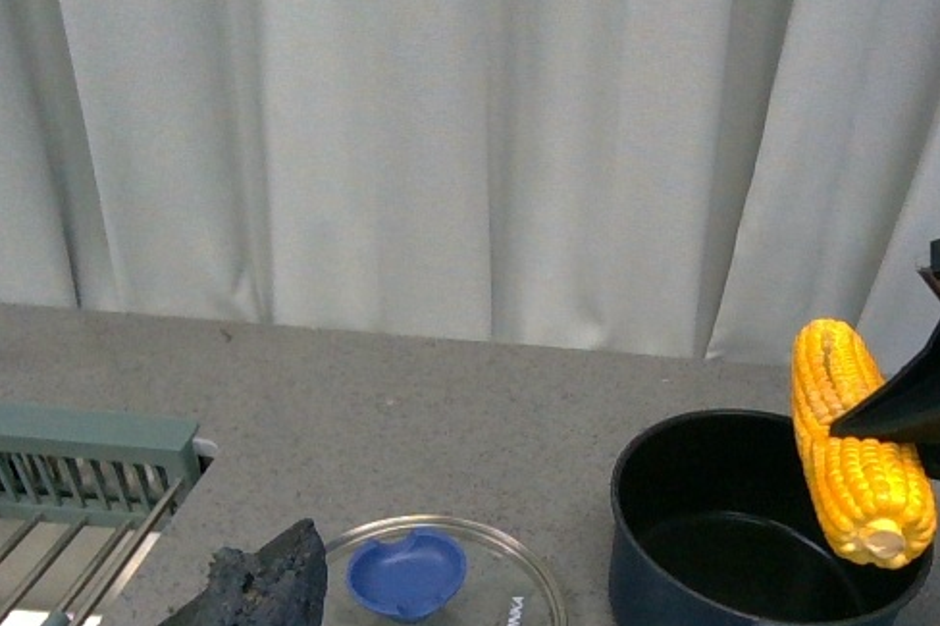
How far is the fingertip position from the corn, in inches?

9.2

